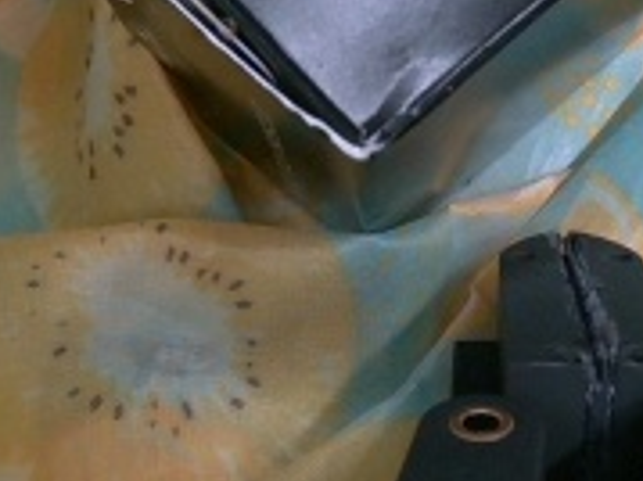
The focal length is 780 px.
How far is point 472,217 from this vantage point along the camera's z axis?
0.350 feet

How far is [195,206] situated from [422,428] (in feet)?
0.19

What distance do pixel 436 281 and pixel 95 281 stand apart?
4.7 centimetres

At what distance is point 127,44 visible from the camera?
11.9 centimetres

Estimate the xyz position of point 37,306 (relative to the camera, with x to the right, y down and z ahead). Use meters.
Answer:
(-0.038, 0.009, 0.118)

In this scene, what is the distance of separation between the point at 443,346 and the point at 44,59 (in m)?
0.07

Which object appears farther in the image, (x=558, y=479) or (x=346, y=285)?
(x=346, y=285)

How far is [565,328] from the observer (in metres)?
0.08

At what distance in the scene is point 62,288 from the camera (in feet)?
0.38

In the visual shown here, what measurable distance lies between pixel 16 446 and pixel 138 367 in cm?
2.0

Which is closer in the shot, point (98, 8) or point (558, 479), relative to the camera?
point (558, 479)

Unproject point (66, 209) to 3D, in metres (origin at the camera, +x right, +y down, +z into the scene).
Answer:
(-0.036, -0.004, 0.123)

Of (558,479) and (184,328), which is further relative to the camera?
(184,328)

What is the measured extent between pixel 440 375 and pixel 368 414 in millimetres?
15

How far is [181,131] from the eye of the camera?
0.383ft

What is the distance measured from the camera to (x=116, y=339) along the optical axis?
0.386ft

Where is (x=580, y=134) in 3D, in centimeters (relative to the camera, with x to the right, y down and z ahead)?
(4.0, -1.7, 11.7)

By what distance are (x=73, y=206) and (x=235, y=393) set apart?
36 millimetres

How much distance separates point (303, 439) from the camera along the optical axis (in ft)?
0.36

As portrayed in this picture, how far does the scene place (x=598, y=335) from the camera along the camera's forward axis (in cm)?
7.7

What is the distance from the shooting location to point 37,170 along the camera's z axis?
12.6 cm
